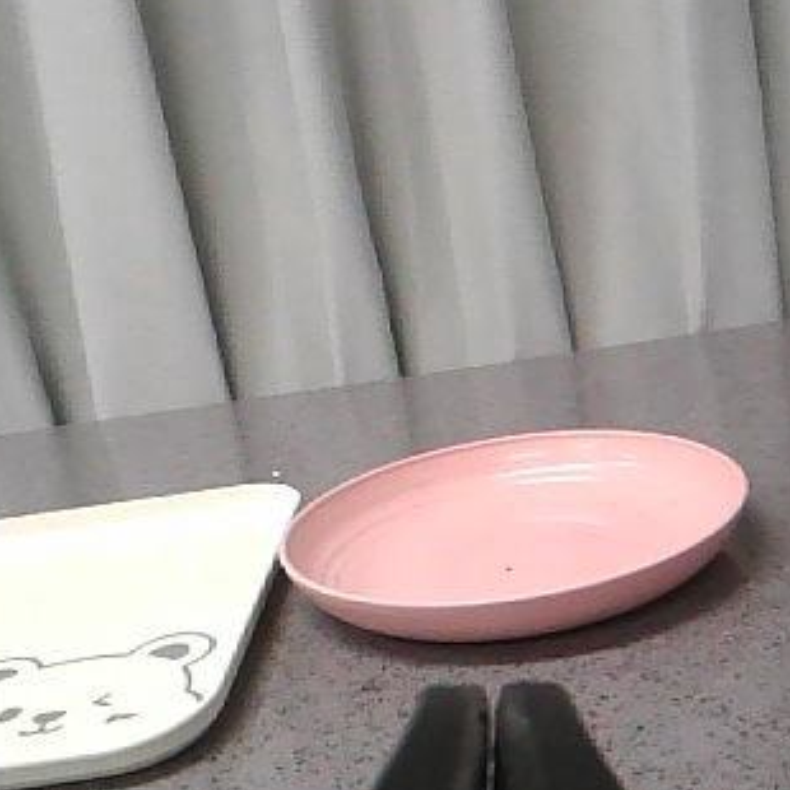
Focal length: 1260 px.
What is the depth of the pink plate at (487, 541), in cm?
52.0
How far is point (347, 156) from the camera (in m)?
0.890
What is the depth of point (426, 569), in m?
0.539
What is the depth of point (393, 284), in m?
0.934
